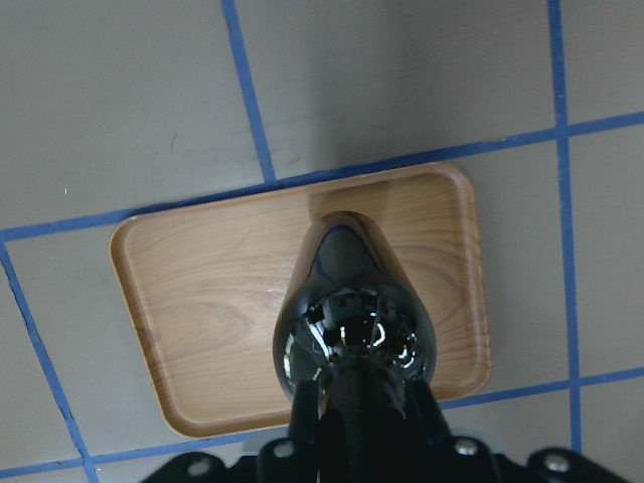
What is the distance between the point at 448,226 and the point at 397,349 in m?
0.21

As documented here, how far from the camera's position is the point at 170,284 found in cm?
39.2

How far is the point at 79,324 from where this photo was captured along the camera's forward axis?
403mm

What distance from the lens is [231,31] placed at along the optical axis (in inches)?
13.25

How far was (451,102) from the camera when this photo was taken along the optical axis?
0.36m

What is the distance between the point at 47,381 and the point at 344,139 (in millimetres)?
342

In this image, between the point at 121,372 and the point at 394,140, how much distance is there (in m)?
0.31

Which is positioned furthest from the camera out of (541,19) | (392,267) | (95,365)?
(95,365)

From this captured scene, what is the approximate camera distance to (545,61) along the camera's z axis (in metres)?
0.35

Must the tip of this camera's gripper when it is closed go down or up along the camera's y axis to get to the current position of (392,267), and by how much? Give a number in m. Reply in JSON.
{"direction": "up", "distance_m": 0.044}

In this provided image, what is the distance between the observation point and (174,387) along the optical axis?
16.64 inches

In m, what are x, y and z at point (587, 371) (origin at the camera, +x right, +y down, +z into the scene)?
(0.243, 0.123, 0.433)

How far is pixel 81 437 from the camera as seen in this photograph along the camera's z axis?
43.8cm

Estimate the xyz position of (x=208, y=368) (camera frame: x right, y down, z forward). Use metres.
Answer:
(-0.106, 0.115, 0.418)

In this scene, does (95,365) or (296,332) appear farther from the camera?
(95,365)

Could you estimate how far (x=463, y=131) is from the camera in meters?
0.36

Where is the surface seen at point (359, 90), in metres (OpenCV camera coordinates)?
(0.025, -0.114, 0.352)

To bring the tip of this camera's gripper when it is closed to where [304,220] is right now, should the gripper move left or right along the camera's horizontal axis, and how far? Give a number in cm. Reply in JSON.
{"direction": "left", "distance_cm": 3.0}

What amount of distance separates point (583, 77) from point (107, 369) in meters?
0.46

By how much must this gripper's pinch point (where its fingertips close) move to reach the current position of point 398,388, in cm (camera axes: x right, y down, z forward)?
(1.4, -0.5, 0.8)

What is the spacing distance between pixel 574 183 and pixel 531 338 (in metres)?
0.14

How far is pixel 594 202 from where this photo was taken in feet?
1.26

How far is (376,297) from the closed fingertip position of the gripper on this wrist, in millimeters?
51

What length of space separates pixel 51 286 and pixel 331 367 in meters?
0.32

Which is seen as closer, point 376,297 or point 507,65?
point 376,297

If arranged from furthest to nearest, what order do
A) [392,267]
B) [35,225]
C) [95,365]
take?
1. [95,365]
2. [35,225]
3. [392,267]

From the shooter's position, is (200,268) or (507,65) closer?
(507,65)
